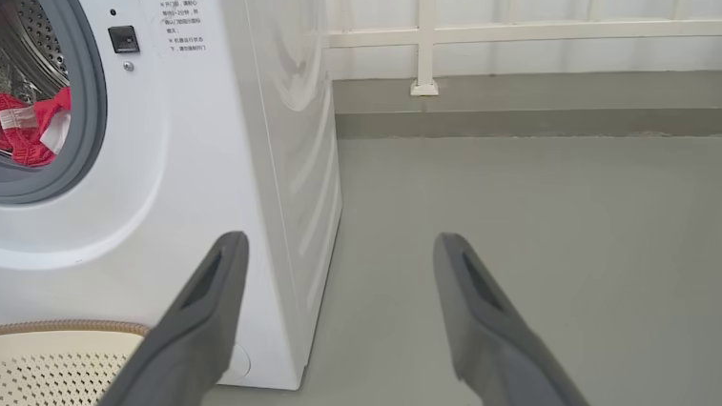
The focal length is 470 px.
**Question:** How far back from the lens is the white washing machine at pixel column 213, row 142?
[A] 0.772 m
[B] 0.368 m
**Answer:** [B]

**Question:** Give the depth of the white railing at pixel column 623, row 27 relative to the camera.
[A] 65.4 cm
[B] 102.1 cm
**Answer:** [B]

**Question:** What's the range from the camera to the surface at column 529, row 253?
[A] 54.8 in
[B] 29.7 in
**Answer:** [B]

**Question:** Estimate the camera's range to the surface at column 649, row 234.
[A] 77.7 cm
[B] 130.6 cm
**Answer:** [A]

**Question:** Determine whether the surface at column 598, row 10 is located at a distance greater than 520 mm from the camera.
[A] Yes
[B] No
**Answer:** [A]

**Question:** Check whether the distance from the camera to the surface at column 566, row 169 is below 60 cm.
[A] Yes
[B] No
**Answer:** [B]

